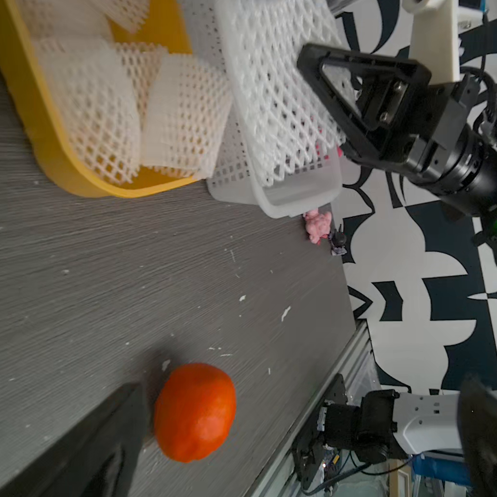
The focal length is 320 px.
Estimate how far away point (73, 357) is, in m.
0.261
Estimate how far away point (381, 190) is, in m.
0.779
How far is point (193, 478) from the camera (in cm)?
34.0
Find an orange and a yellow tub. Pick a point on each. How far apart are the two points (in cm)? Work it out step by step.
Orange: pixel (196, 402), depth ~ 28.2 cm
Yellow tub: pixel (164, 27), depth ~ 32.8 cm
Offset in the image plane ~ 33.6 cm
Depth offset = 32.8 - 28.2 = 4.6 cm
Straight-line distance = sqrt(offset in the image plane**2 + depth offset**2) = sqrt(33.6**2 + 4.6**2) = 33.9 cm
